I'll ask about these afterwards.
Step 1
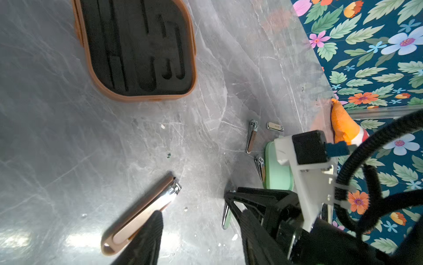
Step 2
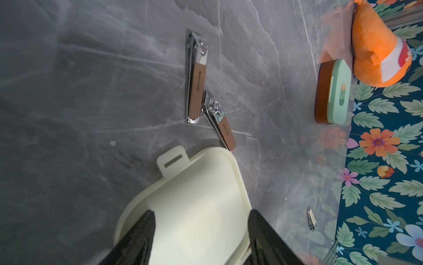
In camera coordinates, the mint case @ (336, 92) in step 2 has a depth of 10.3 in.
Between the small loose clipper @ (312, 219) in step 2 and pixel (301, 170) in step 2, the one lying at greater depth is the small loose clipper @ (312, 219) in step 2.
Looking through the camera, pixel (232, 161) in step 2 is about 5.6 in away.
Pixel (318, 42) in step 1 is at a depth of 18.2 in.
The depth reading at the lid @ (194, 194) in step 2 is 4.8 in.
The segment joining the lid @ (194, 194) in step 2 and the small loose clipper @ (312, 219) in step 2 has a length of 13.2 in.
